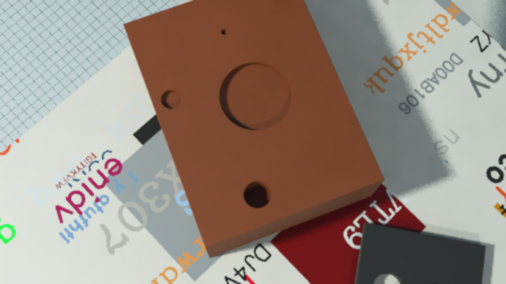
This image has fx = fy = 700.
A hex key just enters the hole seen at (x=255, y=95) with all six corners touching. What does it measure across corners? 55 millimeters
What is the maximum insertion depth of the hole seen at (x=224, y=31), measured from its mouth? 3 millimeters
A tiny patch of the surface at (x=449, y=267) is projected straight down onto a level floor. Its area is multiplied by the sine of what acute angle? 90 deg
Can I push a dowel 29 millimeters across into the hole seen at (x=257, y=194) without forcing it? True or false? False
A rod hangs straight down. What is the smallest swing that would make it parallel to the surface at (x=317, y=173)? 90 deg
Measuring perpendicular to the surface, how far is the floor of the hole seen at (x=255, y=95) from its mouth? 6 millimeters
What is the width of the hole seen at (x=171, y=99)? 15 millimeters
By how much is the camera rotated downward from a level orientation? 74 deg
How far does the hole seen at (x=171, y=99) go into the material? 4 millimeters
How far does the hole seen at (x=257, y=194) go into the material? 17 millimeters
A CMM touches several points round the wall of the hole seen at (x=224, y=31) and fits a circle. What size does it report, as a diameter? 5 millimeters
